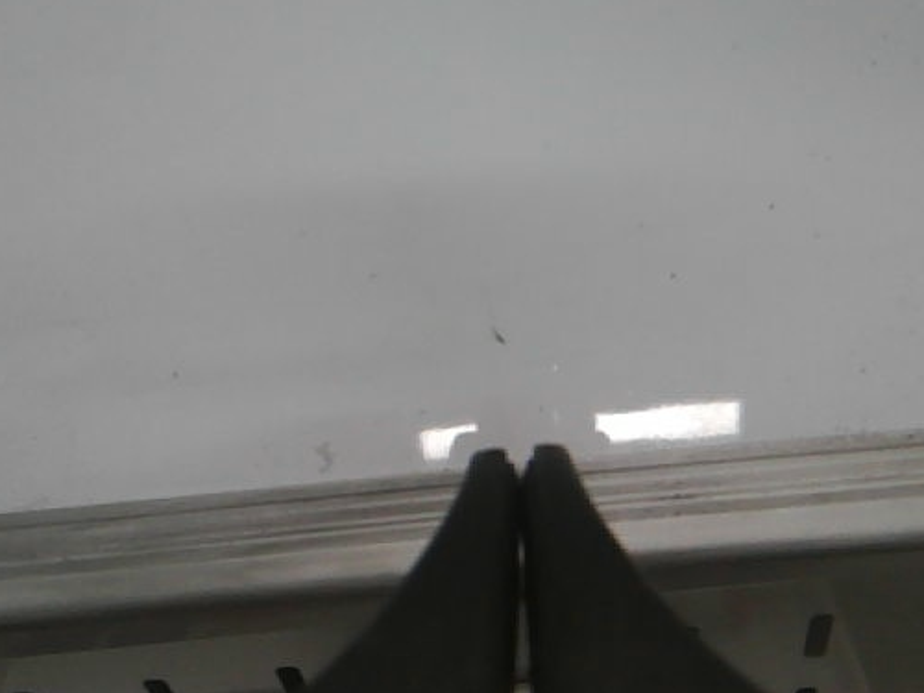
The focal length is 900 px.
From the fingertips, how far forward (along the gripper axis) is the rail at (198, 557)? About 4.9 cm, forward only.
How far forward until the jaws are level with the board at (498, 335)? 7.4 cm from the fingertips.
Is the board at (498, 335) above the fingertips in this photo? Yes.
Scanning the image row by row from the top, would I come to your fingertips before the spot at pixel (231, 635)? Yes.
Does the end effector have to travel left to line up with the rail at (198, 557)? Yes
